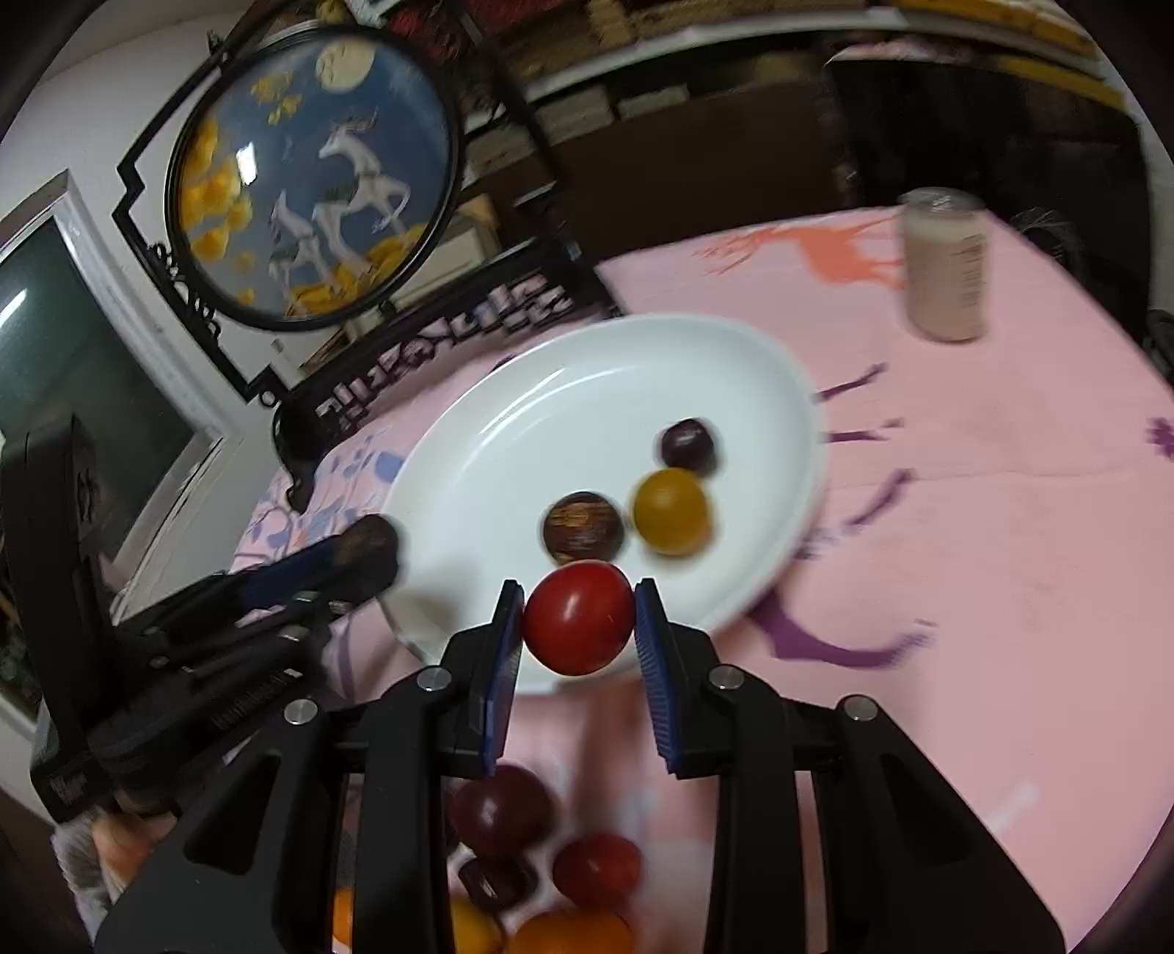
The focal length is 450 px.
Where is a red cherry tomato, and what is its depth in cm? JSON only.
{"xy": [580, 614], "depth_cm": 10.9}
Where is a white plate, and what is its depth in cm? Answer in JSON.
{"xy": [577, 415], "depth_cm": 30.4}
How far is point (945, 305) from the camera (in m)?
0.196
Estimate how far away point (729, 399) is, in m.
0.246
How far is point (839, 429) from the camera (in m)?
0.210
